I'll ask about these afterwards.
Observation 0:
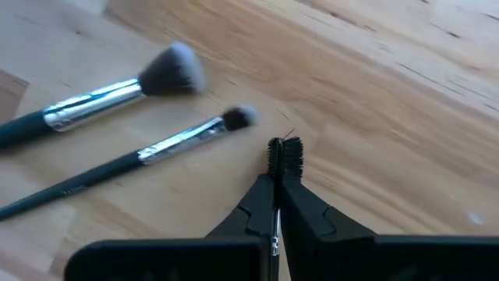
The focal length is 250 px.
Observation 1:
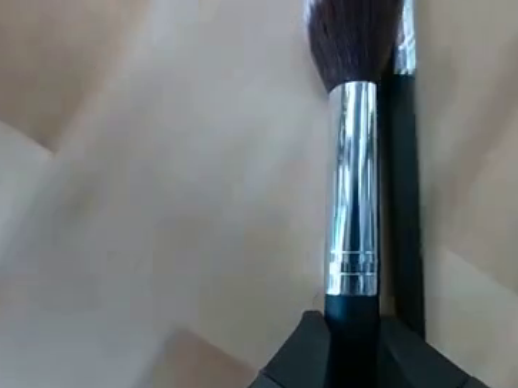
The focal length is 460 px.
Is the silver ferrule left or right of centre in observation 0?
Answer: left
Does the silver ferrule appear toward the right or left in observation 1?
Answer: right
